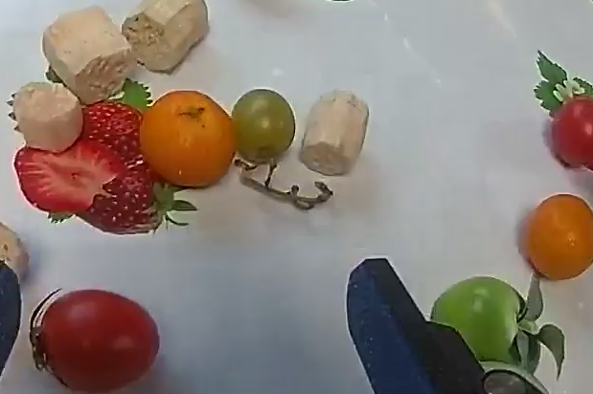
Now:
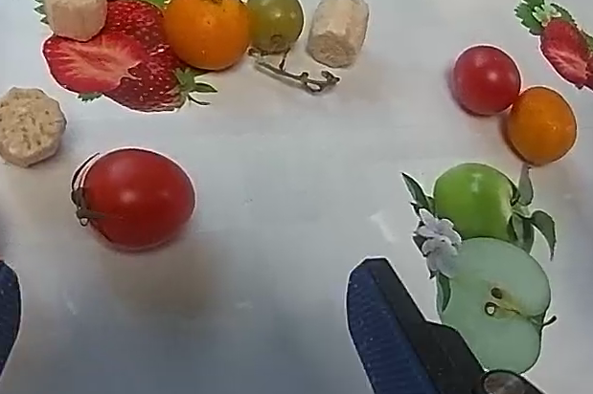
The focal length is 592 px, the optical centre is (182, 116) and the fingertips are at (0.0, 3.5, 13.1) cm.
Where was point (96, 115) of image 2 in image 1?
[65, 238]
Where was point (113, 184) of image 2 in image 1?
[71, 328]
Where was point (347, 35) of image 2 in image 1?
[342, 145]
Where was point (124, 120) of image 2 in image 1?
[94, 245]
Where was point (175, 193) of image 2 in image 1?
[138, 338]
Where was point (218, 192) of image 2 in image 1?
[190, 327]
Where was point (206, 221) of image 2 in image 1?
[174, 360]
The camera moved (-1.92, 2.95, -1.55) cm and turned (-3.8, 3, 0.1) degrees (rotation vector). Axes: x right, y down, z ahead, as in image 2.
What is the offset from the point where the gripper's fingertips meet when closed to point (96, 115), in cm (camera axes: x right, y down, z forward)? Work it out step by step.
Same point in image 1: (65, 238)
Lens distortion: small
Without the rotation = (65, 238) rotated by (3.8, -3, -0.1) degrees = (34, 199)
Shift in y = 199 - 115 = 84 px
Pixels from centre = 199 - 116 = 83 px
Depth = (focal length × move down - pixels from centre × move ahead) / shift = (592 × 2.95 - 83 × (-1.55)) / 84 = (1746.4 - (-128.65)) / 84 = 1875.05 / 84 = 22.3 cm
Right of the camera = (x - centre x) × depth / focal length = (96 - 182) × 22.3 / 592 = -3.2 cm
Down from the camera = (y - centre y) × depth / focal length = (115 - 116) × 22.3 / 592 = 0.0 cm
From the fingertips = (right, down, depth) - fingertips = (-3.2, 0.0, 22.3) - (0.0, 3.5, 13.1) = (-3.2, -3.5, 9.2) cm
Between the fingers? no
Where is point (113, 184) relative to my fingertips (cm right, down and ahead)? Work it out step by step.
Same point in image 1: (71, 328)
Lens distortion: too large to triangulate
Depth ≈ 16.8 cm
Right of the camera = (x - centre x) × depth / focal length = (113 - 182) × 16.8 / 592 = -2.0 cm
Down from the camera = (y - centre y) × depth / focal length = (184 - 116) × 16.8 / 592 = 1.9 cm
From the fingertips = (right, down, depth) - fingertips = (-2.0, 1.9, 16.8) - (0.0, 3.5, 13.1) = (-2.0, -1.6, 3.7) cm
Between the fingers? no
